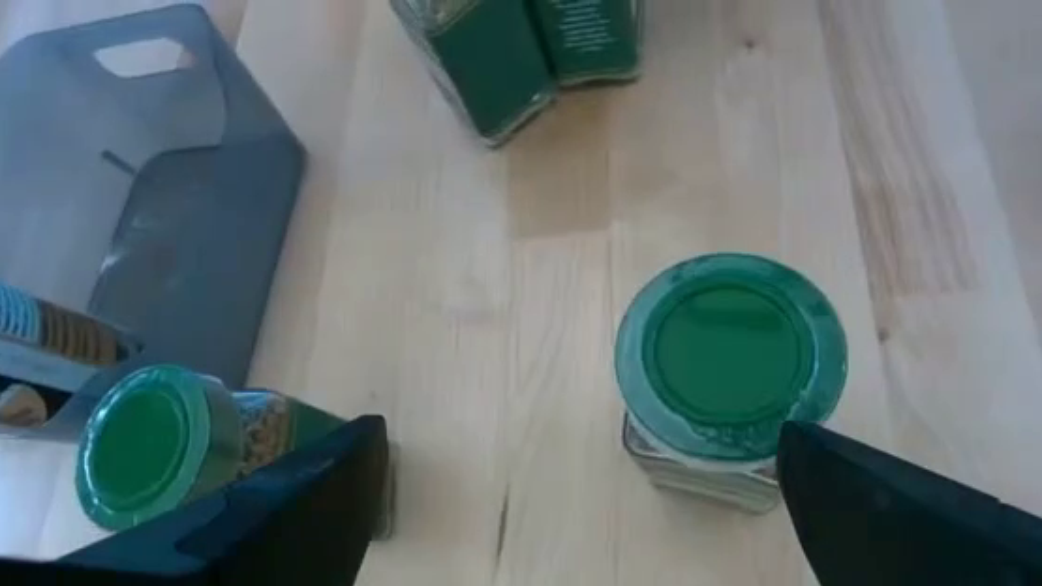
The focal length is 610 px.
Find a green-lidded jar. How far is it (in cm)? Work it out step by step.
Pixel: (729, 340)
Opposite edges: (617, 345), (834, 406)
Apparent span = √((834 - 617)² + (406 - 345)²) = 225 px
Physical span ≈ 4.2 cm
Depth = focal length × physical span / apparent span = 610 × 4.2 / 225 = 11.4 cm
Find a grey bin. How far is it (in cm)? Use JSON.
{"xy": [113, 196], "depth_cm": 35.0}
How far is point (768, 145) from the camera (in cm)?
25.0
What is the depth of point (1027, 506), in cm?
18.4
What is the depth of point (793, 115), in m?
0.252
